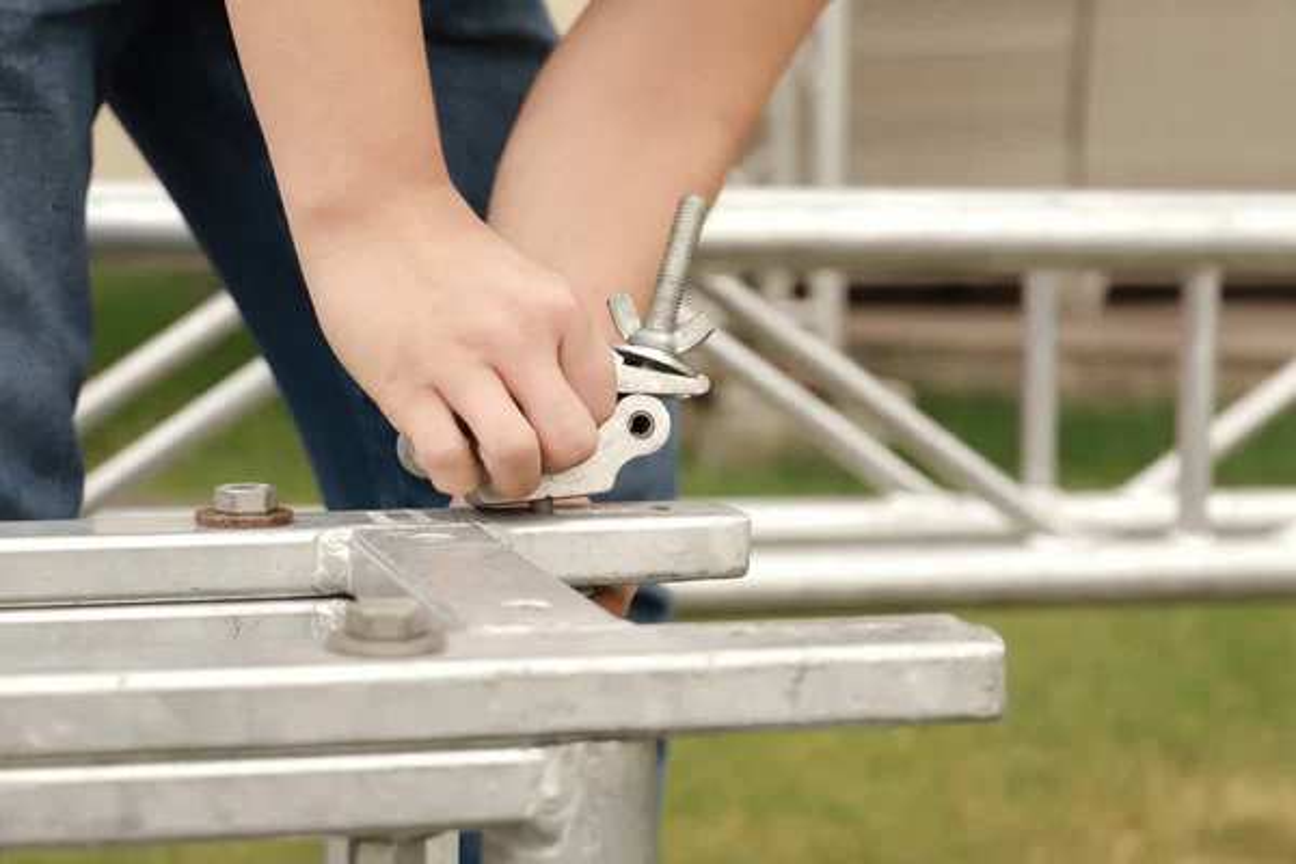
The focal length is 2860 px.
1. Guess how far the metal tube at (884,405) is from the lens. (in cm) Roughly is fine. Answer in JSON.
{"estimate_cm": 203}
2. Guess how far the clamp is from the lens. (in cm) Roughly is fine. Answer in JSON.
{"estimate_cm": 101}
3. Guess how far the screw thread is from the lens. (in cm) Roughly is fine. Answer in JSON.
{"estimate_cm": 103}
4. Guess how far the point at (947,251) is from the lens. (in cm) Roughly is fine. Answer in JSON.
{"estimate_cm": 191}
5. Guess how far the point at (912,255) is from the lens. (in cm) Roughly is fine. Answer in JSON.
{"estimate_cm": 191}
